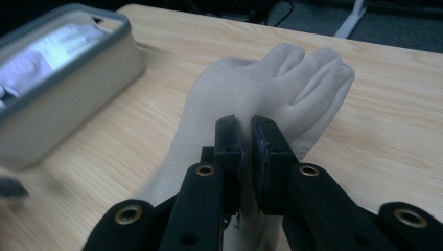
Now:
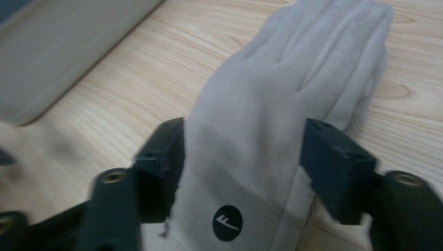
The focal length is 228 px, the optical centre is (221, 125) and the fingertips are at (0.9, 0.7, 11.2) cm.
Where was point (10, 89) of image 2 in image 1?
[19, 145]
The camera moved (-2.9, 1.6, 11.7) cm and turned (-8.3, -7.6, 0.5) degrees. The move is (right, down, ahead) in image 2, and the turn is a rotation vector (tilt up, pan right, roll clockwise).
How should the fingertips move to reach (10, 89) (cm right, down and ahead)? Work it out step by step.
Match in image 1: (19, 145)
Lens distortion: small
Without the rotation = (19, 145) rotated by (8.3, 7.6, -0.5) degrees = (68, 113)
Parallax in x = 68 - 10 = 58 px
Pixels from centre = 68 - 221 = -153 px
Depth = (focal length * move right - pixels from centre * move ahead) / parallax = (228 * (-2.9) - (-153) * 11.7) / 58 = (-661.2 - (-1790.1)) / 58 = 1128.9 / 58 = 19.5 cm
Right of the camera ≈ -18.2 cm
Down from the camera ≈ -3.1 cm
Offset = (right, down, depth) - fingertips = (-18.2, -3.1, 19.5) - (0.9, 0.7, 11.2) = (-19.1, -3.8, 8.3) cm
Between the fingers? no
